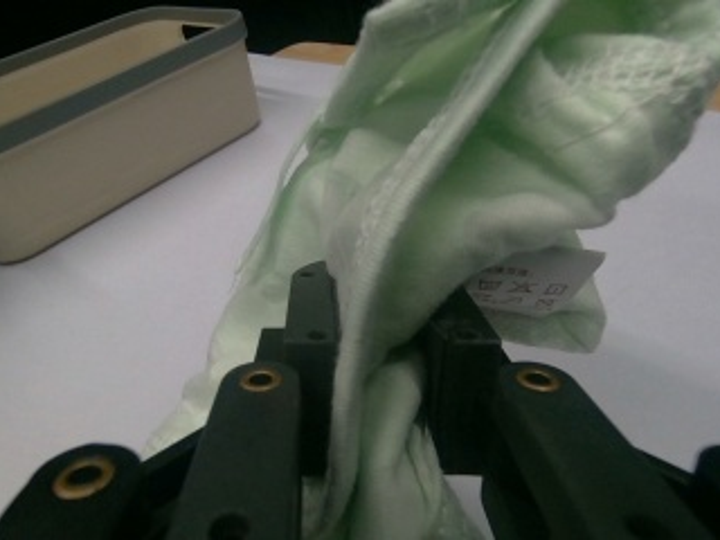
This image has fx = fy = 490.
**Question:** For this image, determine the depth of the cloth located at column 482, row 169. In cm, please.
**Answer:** approx. 8 centimetres

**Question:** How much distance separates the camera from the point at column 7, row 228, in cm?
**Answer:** approx. 31 centimetres

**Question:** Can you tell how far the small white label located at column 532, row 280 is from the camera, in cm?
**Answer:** approx. 10 centimetres

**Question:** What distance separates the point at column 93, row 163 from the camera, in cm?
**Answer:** approx. 33 centimetres

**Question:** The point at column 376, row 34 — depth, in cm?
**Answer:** approx. 8 centimetres

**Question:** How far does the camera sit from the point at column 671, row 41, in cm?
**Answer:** approx. 8 centimetres

